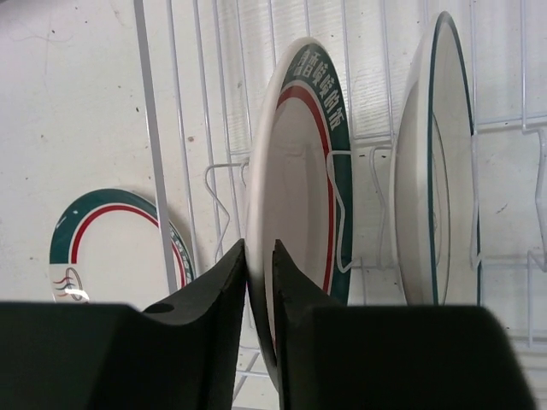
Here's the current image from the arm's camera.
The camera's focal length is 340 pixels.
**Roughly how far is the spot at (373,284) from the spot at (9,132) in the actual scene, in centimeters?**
I get 47.4 cm.

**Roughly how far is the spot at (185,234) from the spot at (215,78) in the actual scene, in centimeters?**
I get 16.4 cm.

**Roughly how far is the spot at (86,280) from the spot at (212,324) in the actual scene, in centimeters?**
I get 41.0 cm.

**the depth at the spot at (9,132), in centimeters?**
Somewhere near 42.3 cm.

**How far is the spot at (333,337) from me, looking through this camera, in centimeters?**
Estimated at 3.2 cm.

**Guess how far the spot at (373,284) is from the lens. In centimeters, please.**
Around 30.6 cm.

